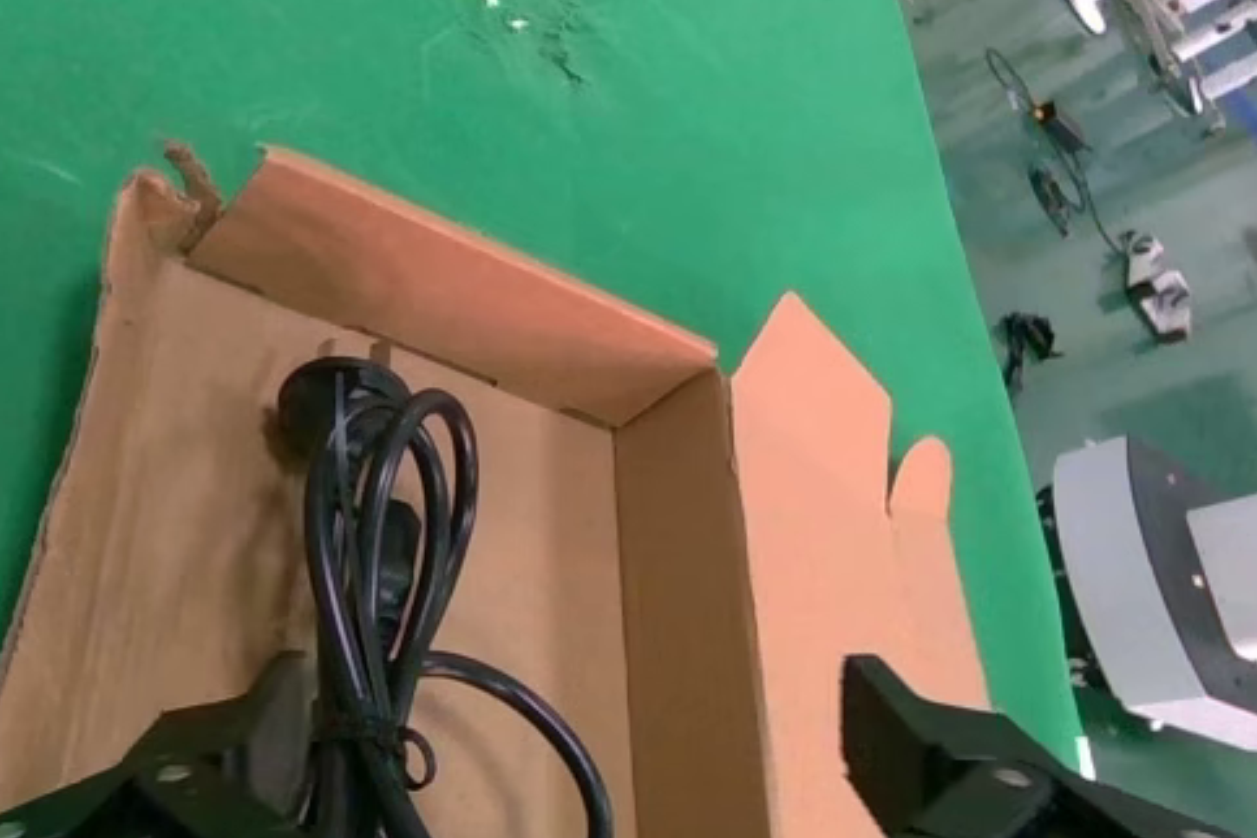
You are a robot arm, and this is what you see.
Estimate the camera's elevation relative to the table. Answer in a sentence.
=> The lens's height over the table is 25.7 cm.
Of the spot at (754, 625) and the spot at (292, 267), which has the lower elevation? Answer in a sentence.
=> The one that's lower is the spot at (292, 267).
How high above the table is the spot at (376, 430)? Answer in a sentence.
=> The spot at (376, 430) is 4.3 cm above the table.
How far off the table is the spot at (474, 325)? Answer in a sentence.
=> Relative to the table, the height of the spot at (474, 325) is 2.6 cm.
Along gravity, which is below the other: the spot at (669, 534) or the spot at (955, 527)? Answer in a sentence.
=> The one that's lower is the spot at (955, 527).
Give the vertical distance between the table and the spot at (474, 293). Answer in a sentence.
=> Relative to the table, the height of the spot at (474, 293) is 3.8 cm.
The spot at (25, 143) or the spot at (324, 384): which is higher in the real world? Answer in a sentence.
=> Of the spot at (25, 143) and the spot at (324, 384), the spot at (324, 384) is higher.
